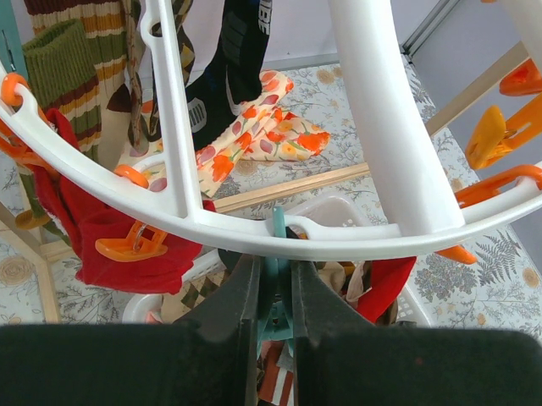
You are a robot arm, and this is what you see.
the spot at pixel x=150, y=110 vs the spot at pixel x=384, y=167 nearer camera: the spot at pixel x=384, y=167
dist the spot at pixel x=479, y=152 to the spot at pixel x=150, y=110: 36.9 cm
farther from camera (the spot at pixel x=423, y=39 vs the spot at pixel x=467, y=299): the spot at pixel x=423, y=39
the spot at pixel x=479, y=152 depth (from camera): 18.7 cm
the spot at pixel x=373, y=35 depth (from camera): 12.9 cm
